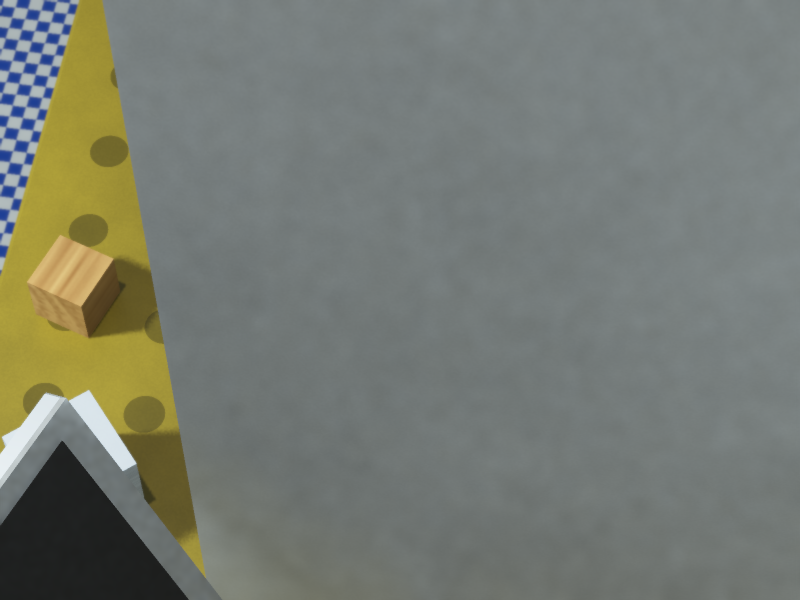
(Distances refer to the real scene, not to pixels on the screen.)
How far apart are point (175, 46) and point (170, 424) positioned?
0.35 metres

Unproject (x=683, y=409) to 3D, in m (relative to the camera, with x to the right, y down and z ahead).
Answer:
(0.075, 0.029, 0.541)

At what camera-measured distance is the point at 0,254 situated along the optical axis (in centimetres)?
160.2

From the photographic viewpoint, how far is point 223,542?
65.6cm

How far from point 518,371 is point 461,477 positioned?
6.8 cm

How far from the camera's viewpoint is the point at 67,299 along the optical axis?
2.505 feet

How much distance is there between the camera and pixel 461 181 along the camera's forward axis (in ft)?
1.52

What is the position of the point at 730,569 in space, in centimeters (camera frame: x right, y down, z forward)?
(10.1, 8.3, 62.3)

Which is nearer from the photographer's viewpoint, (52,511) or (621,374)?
(621,374)

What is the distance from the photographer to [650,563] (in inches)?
24.67

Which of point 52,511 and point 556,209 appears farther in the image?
point 52,511

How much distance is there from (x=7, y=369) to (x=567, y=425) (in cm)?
29.3

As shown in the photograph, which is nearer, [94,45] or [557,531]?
[557,531]

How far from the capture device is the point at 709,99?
1.396 ft

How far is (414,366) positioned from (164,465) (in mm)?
237

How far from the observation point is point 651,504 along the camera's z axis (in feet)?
1.94

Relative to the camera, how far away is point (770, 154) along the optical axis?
439 millimetres

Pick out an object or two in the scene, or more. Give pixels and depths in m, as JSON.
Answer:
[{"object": "cube", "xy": [74, 286], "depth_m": 0.767}]
